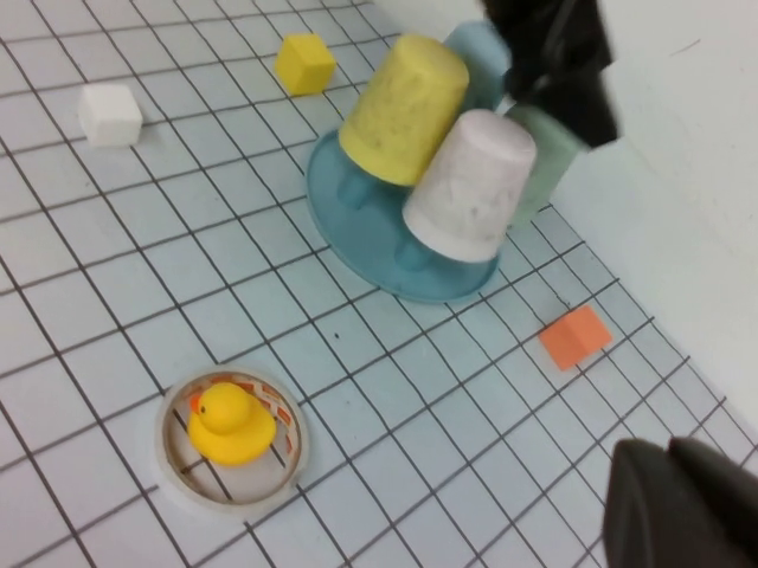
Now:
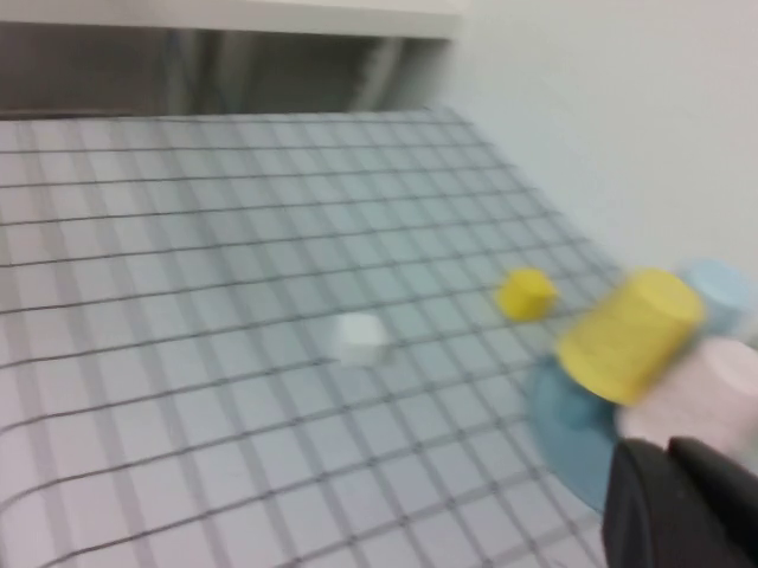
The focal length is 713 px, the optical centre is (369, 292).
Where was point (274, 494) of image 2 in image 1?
[21, 288]
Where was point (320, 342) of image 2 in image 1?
[61, 119]
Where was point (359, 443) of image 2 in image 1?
[118, 230]
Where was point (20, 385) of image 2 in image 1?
out of view
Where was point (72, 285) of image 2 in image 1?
out of view
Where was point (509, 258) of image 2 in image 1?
[289, 21]
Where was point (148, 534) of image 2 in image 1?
out of view
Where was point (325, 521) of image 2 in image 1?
[81, 313]
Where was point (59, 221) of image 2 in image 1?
out of view
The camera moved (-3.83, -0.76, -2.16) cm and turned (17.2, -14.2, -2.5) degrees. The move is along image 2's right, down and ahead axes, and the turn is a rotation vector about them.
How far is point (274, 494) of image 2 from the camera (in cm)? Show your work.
In image 1: (21, 288)
Lens distortion: small
Without the rotation = (21, 288) rotated by (-17.2, 14.2, 2.5) degrees = (208, 489)
Disparity in x = 208 - 274 = -66 px
Pixels from centre = 208 - 369 = -161 px
Depth = (focal length × move right - pixels from centre × move ahead) / disparity = (713 × (-3.83) - (-161) × (-2.16)) / (-66) = (-2730.79 - 347.76) / (-66) = -3078.55 / (-66) = 46.6 cm
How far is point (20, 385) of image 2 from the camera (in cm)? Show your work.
In image 1: out of view, so can't triangulate
Estimated depth ≈ 45.4 cm
